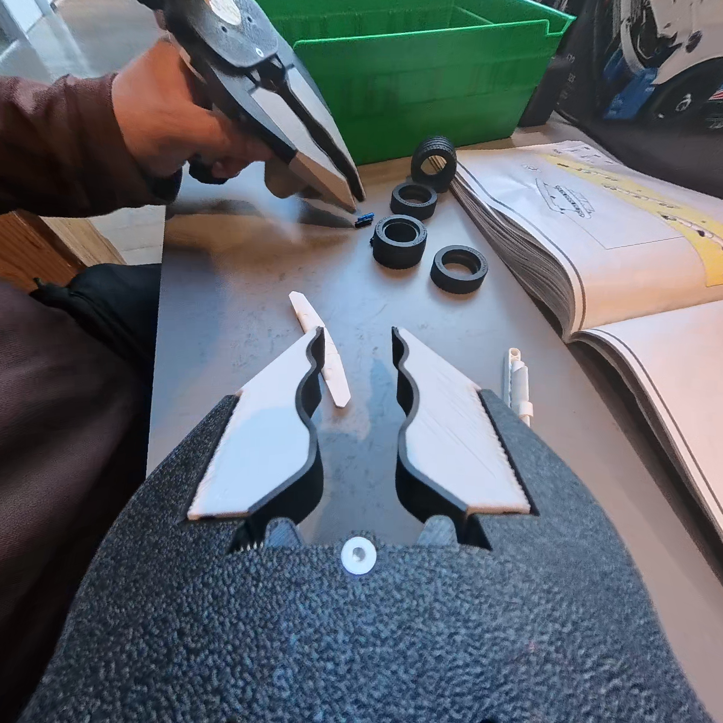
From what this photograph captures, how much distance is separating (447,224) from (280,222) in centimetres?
15.6

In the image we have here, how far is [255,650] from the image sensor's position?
0.136 feet

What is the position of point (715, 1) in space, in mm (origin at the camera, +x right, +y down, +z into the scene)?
(304, -309, 261)

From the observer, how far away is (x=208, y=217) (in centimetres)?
28.2

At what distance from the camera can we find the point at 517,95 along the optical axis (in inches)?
13.18

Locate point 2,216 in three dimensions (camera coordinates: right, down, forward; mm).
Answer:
(-678, -274, 572)

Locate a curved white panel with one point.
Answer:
(334, 371)

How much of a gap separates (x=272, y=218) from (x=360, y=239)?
0.287 feet

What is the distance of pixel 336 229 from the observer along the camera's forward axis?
0.278 m

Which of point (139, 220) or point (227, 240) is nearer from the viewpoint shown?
point (227, 240)

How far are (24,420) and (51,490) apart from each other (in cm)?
4.5

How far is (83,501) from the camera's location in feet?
0.660

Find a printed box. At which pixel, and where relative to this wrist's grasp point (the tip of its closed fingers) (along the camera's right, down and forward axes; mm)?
(645, 58), offset (295, -299, 161)

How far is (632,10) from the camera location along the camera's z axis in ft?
1.041

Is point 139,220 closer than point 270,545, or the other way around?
point 270,545

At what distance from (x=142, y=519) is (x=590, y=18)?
0.610 m

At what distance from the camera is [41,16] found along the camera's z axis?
294.1 centimetres

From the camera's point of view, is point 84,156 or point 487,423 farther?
point 84,156

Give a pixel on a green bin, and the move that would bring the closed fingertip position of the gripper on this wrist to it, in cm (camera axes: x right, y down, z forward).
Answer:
(411, 90), offset (4.7, -24.3, 13.5)

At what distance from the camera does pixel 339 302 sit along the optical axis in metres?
0.232
